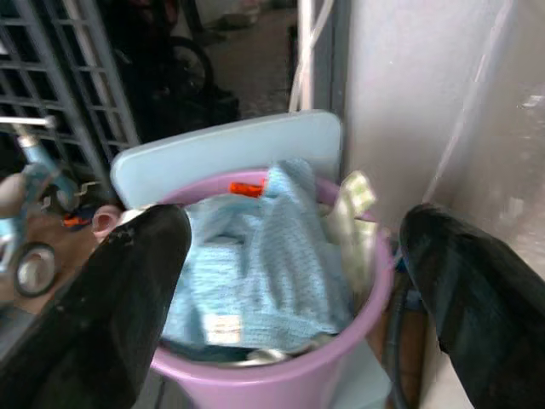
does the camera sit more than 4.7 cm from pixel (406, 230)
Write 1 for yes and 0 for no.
1

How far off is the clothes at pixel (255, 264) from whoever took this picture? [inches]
13.7 in

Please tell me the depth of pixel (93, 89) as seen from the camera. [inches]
44.9 in

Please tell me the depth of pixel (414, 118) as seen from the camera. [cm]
89.4 cm

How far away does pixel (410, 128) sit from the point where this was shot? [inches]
35.8 in

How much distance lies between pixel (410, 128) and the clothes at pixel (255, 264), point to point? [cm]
72.6 cm

